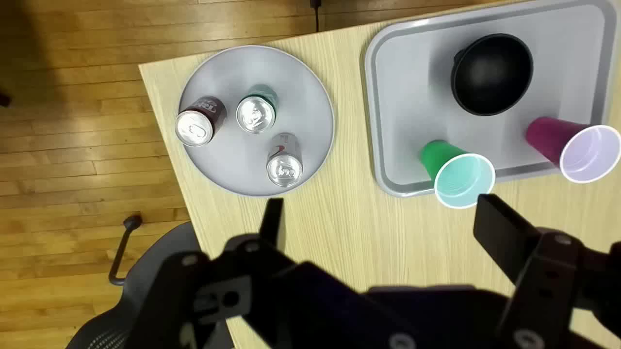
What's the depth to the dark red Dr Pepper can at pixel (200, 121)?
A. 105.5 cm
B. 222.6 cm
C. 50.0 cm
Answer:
C.
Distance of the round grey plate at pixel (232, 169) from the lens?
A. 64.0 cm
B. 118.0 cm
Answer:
A.
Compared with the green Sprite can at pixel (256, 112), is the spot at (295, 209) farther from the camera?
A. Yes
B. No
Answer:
A.
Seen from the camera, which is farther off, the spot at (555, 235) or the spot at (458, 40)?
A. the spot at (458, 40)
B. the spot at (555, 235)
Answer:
A.
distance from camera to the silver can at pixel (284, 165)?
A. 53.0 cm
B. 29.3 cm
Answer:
A.
